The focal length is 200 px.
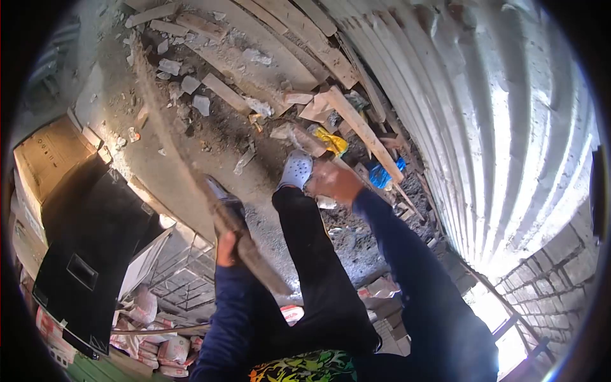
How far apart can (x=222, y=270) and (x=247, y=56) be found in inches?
26.58

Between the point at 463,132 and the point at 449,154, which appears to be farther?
the point at 449,154

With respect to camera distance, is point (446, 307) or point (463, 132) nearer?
point (446, 307)

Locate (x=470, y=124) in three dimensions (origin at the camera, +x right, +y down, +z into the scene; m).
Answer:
(0.307, -0.132, 0.253)

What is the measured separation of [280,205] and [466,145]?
63.8cm

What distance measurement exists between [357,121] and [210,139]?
0.608 metres

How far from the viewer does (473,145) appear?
286mm

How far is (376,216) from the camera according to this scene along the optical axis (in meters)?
0.402

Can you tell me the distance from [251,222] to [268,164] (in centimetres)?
34.0

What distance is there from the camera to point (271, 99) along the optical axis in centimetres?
68.0

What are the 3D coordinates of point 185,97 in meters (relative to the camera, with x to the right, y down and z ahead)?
(-0.482, -0.390, 0.600)

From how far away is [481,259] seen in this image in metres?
0.904

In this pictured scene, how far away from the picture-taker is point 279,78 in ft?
2.018

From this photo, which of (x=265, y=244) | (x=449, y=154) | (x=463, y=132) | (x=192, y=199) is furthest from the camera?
(x=265, y=244)

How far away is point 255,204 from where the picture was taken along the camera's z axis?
0.965 metres

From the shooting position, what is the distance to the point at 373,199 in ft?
1.314

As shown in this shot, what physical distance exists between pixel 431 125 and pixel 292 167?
0.563 meters

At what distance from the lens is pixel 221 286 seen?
36.2 centimetres

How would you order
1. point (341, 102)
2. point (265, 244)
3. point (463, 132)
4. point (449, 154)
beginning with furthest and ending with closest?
point (265, 244), point (341, 102), point (449, 154), point (463, 132)

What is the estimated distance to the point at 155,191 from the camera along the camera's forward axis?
78.3 centimetres

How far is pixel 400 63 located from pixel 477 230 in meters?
0.759

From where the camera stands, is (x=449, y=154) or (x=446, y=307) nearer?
(x=446, y=307)

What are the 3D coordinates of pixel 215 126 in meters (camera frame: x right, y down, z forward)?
(-0.374, -0.285, 0.709)
